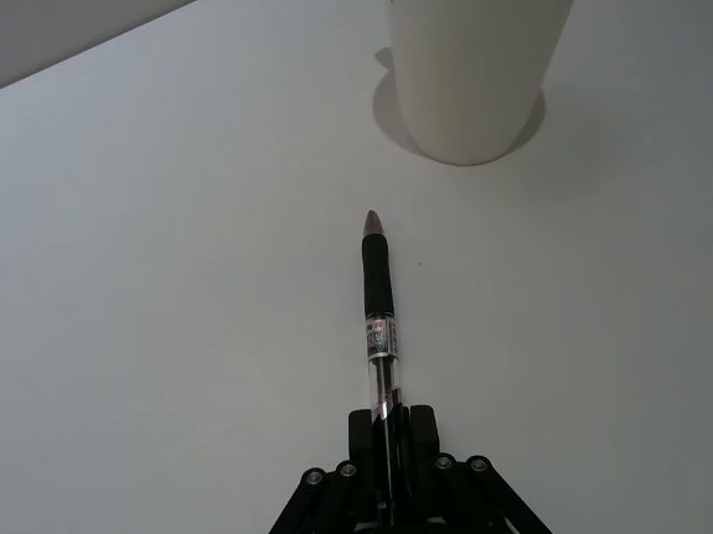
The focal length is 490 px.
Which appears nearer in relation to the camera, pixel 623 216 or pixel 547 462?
pixel 547 462

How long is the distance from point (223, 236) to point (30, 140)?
0.375ft

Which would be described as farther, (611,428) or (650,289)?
(650,289)

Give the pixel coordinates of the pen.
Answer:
(378, 335)

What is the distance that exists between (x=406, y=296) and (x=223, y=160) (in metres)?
0.10

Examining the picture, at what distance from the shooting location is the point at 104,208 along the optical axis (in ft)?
0.69

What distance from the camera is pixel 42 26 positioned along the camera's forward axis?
27.7 cm

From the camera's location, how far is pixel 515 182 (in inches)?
8.29

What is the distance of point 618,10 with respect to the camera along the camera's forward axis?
0.881 ft

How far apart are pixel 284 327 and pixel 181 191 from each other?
81mm

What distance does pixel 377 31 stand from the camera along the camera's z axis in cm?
26.3

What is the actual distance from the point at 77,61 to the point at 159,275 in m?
0.15

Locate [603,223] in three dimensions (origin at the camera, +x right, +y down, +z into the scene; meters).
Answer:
(0.104, -0.018, 0.201)

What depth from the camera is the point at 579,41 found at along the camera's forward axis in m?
0.26

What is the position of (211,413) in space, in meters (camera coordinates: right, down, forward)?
(-0.049, 0.050, 0.167)

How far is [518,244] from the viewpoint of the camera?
0.643 feet

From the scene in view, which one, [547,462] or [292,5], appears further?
[292,5]

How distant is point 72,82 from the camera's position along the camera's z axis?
0.832 ft
